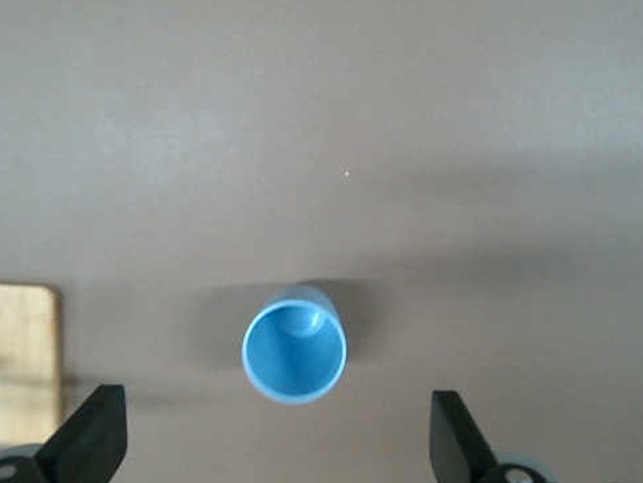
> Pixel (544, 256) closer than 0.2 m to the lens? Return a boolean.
false
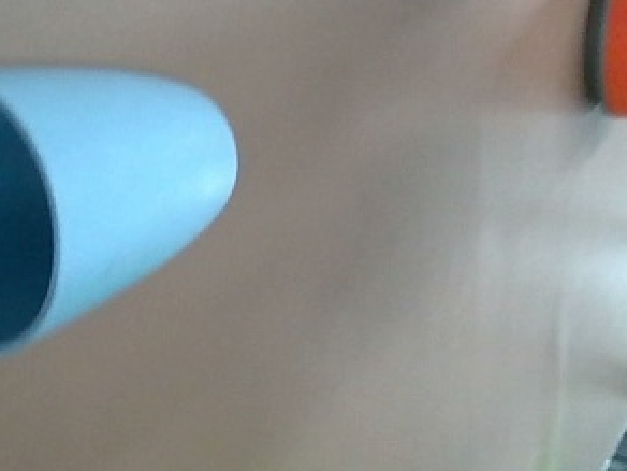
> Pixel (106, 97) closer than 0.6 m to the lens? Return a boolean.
true
